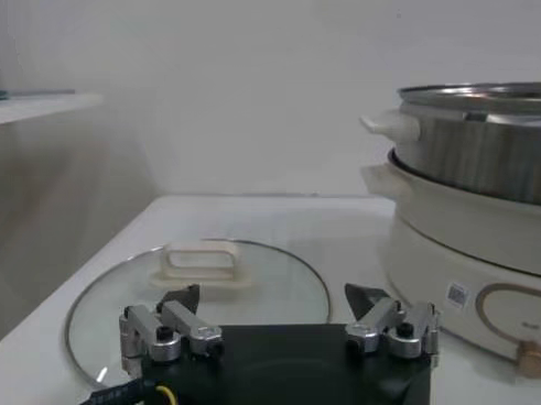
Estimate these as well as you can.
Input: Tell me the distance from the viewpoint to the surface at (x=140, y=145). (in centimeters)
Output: roughly 72.3 centimeters
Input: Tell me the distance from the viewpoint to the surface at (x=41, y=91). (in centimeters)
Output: roughly 64.2 centimeters
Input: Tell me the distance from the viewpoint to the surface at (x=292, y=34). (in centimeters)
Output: roughly 63.3 centimeters
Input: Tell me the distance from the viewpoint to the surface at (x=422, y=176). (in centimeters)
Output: roughly 33.7 centimeters
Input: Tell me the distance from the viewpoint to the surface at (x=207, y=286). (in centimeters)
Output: roughly 42.7 centimeters
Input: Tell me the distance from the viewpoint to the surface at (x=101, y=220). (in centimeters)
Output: roughly 78.8 centimeters
